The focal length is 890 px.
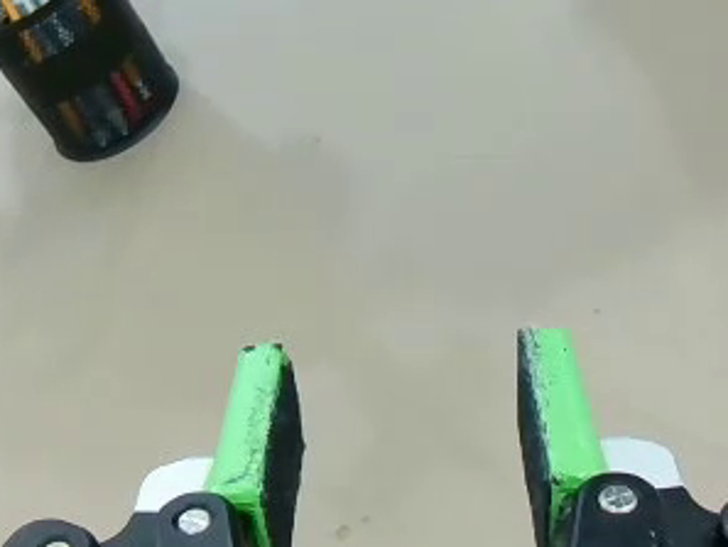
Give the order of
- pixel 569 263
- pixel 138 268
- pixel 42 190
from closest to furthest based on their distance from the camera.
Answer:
pixel 569 263 < pixel 138 268 < pixel 42 190

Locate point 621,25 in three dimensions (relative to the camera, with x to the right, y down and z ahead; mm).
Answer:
(124, -118, 403)

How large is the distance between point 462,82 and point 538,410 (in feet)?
0.997

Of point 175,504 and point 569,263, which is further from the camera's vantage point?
point 569,263

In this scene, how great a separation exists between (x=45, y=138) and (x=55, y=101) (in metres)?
0.057

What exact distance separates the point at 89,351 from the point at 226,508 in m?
0.297

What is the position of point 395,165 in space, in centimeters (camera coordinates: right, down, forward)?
(1.4, -4.8, 39.6)

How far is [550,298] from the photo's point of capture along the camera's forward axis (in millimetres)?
332

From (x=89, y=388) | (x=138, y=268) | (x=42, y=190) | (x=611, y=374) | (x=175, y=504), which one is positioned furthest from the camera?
(x=42, y=190)

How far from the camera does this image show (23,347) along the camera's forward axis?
0.403 m

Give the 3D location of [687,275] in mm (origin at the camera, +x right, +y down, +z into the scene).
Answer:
(121, 2, 318)

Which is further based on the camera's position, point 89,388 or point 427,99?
point 427,99

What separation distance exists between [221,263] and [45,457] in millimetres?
116

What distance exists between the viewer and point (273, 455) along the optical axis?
13.3 cm

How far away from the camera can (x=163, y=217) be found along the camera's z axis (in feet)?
1.389

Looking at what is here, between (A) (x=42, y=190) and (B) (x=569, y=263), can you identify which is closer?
(B) (x=569, y=263)

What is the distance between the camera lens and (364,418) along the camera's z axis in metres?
0.328

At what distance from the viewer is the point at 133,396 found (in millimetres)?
367

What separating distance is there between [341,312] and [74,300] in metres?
0.139

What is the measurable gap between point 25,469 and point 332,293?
15.5cm

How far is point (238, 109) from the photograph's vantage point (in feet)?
1.485

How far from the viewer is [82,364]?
386 millimetres

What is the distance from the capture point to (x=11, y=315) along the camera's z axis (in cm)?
41.8
